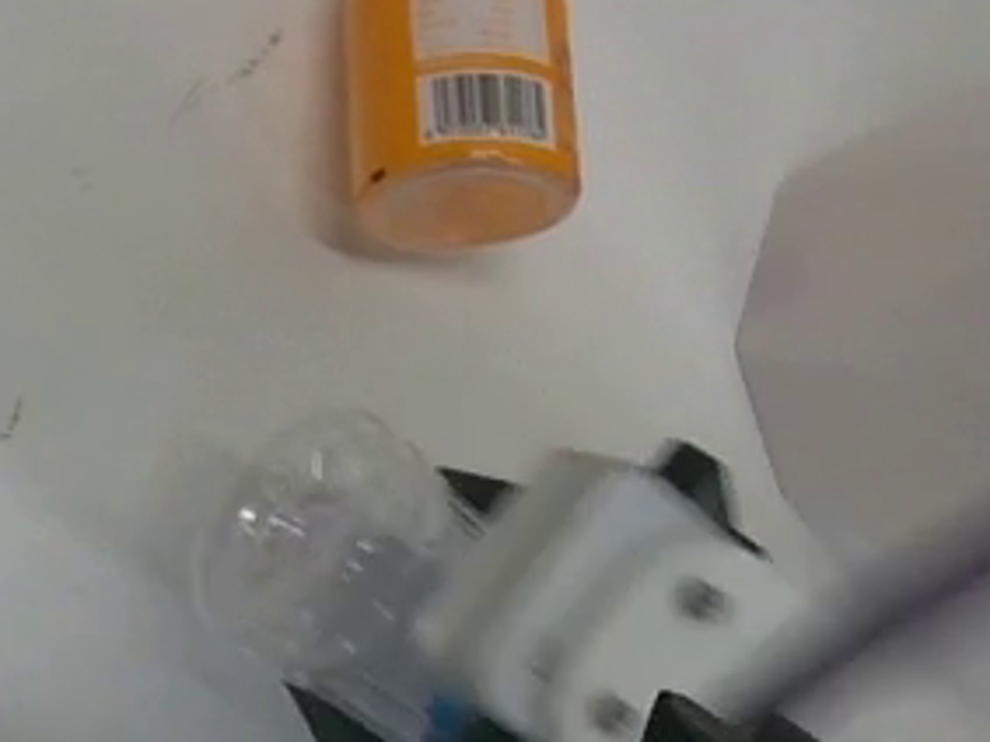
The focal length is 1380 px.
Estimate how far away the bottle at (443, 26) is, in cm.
36.8
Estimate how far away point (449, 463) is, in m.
0.439
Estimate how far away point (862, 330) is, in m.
0.443
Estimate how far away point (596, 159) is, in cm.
45.7
